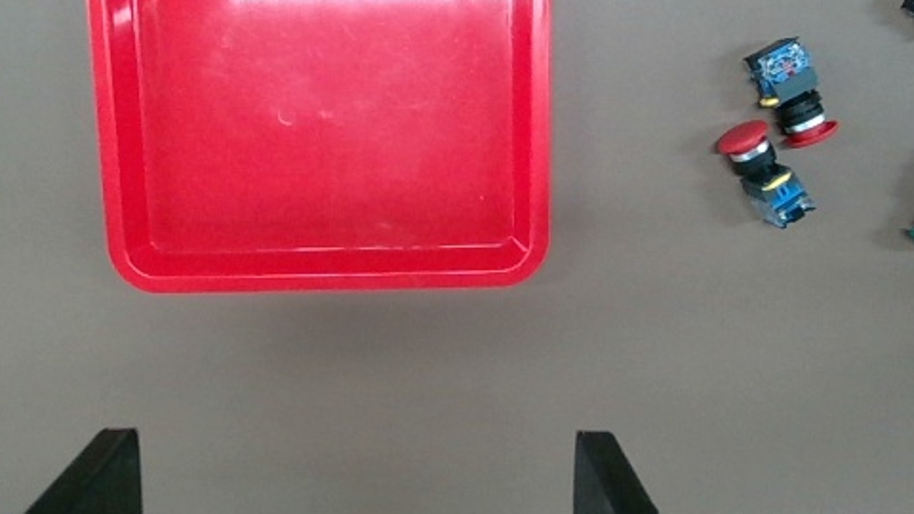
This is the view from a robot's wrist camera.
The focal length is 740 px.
Give the straight-line distance between the red tray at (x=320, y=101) and the tool tip.

41.9 cm

